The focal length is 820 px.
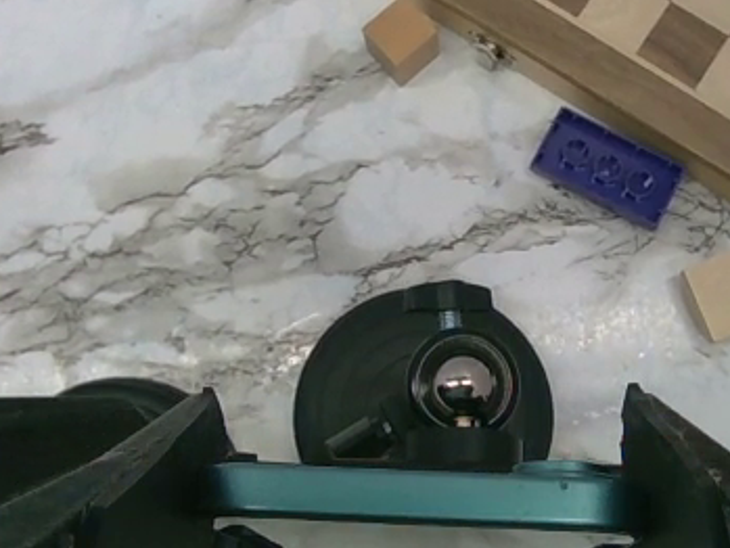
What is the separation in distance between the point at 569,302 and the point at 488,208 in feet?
0.189

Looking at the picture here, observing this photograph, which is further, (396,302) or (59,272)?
(59,272)

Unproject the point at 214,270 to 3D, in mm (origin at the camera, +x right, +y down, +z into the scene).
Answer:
(-69, -1, 392)

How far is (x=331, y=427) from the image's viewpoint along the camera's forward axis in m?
0.349

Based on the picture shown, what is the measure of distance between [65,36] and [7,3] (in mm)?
36

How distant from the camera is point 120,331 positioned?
0.393m

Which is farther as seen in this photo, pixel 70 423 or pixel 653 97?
pixel 653 97

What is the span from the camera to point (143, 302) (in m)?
0.394

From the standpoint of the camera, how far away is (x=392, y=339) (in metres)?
0.356

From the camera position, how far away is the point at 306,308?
38.3 centimetres

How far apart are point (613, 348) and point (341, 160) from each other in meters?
0.153

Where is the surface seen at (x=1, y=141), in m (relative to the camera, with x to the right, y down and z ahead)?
(-0.173, -0.063, 0.416)

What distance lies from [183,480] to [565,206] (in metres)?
0.284

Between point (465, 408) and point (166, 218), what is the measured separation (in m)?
0.246

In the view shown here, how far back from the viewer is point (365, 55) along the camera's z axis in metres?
0.400

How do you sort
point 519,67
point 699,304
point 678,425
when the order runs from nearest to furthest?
point 678,425 → point 699,304 → point 519,67

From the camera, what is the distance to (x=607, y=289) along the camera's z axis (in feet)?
1.201

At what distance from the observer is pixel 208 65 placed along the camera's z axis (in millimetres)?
409

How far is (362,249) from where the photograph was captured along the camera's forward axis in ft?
1.260

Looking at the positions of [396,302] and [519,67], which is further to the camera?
[519,67]

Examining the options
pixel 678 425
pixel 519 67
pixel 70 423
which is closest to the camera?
pixel 678 425

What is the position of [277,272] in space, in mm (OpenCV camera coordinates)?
(-40, 0, 388)

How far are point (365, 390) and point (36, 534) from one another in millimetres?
265
